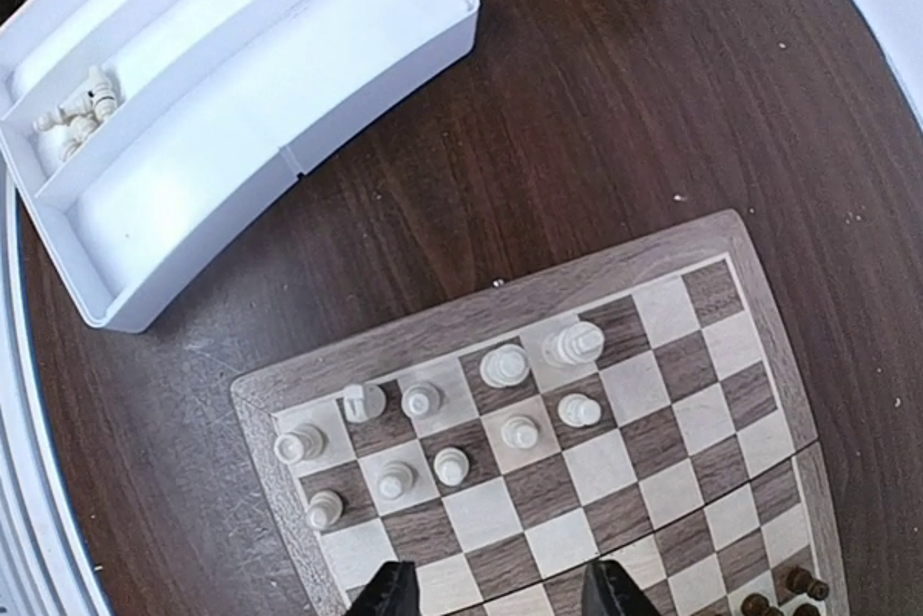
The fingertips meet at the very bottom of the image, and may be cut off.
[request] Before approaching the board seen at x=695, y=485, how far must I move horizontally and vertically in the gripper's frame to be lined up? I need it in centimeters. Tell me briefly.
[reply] It's 10.2 cm right and 9.5 cm down.
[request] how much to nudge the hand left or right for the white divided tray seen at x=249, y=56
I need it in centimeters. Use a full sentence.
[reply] The lateral move that lines the hand up with the white divided tray seen at x=249, y=56 is 15.4 cm left.
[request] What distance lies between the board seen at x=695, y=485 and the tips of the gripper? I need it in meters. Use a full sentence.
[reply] The separation between the fingertips and the board seen at x=695, y=485 measures 0.189 m.
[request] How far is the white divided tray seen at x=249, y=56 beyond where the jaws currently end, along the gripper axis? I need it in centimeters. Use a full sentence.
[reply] The forward offset of the white divided tray seen at x=249, y=56 from the gripper's fingertips along the gripper's pointing direction is 25.3 cm.
